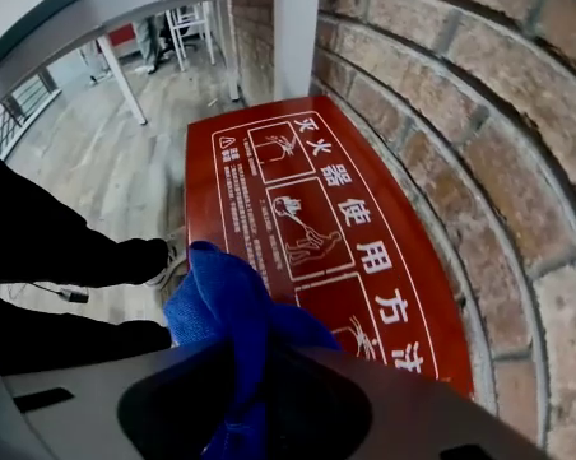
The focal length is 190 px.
the blue cloth located at (227, 310) camera distance	9.6cm
the spot at (356, 245) camera distance	14.5cm
the spot at (199, 351) camera distance	7.2cm
the spot at (282, 108) camera distance	22.2cm
